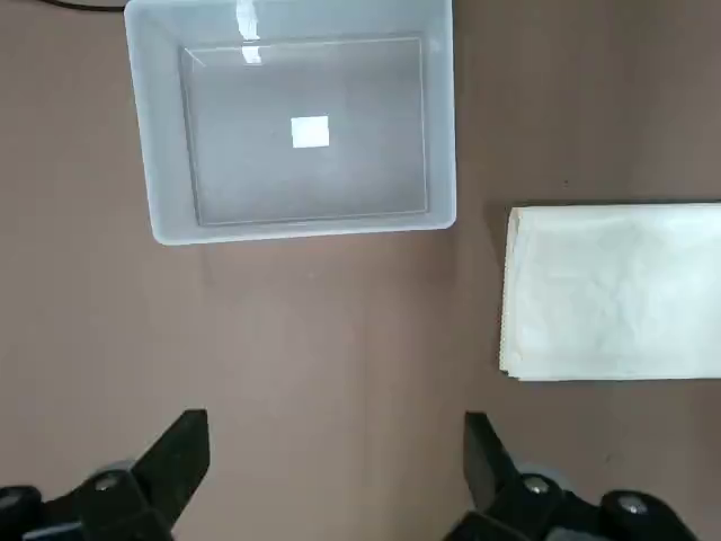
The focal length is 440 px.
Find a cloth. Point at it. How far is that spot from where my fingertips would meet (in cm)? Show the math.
Where the fingertips would meet: at (339, 418), depth ≈ 15.6 cm
Cloth: at (612, 287), depth ≈ 56.8 cm
Forward = object depth - fingertip depth = 56.8 - 15.6 = 41.2 cm
Right of the fingertips ≈ 33.5 cm
Down from the fingertips ≈ -3.6 cm
Straight-line distance = sqrt(forward^2 + right^2 + down^2) = sqrt(41.2^2 + 33.5^2 + (-3.6)^2) = 53.2 cm
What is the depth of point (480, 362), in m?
0.591
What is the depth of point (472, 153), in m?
0.551
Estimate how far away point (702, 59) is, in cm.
53.4
